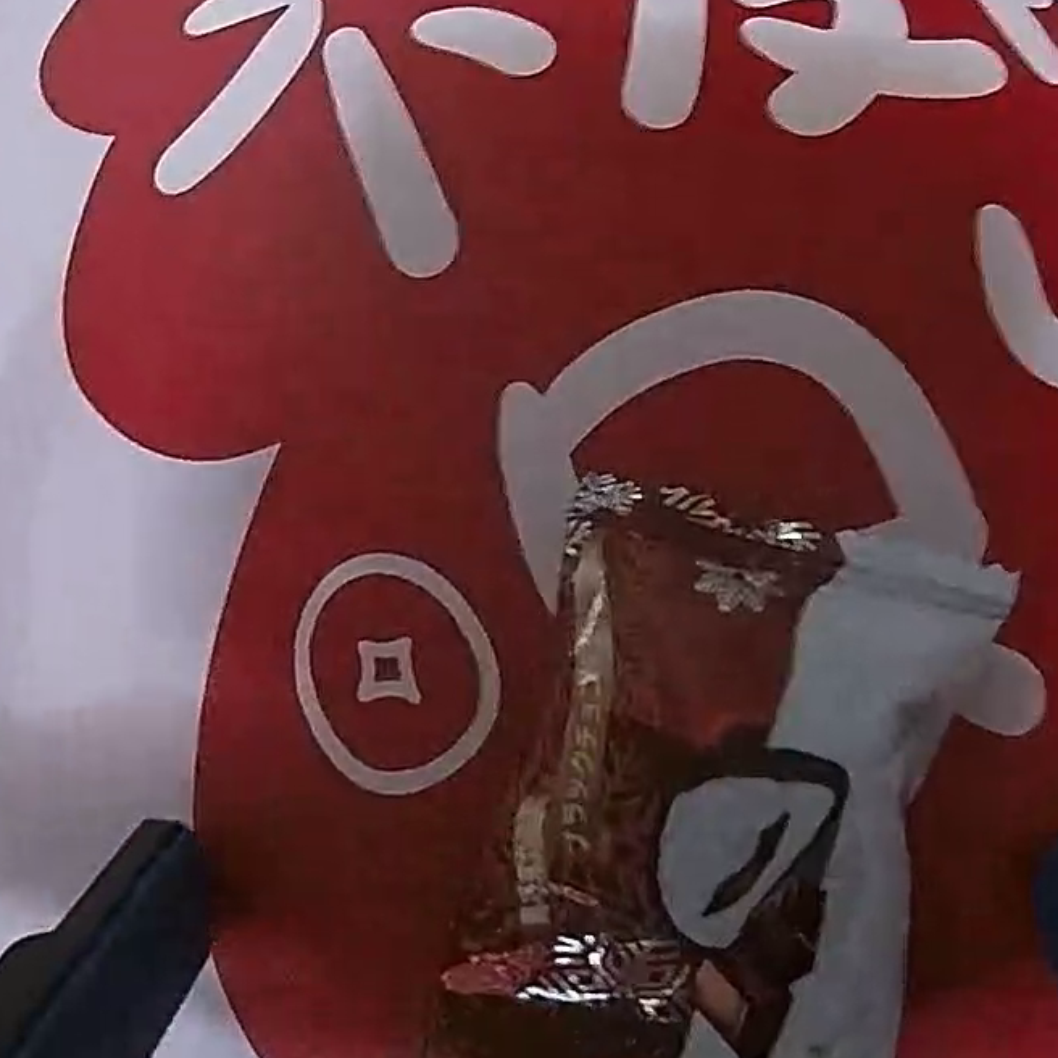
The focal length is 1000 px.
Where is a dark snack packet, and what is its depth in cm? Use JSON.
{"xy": [670, 994], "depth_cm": 9.9}
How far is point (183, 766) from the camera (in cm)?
11.7
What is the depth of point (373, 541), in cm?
12.4
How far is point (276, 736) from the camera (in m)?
0.12
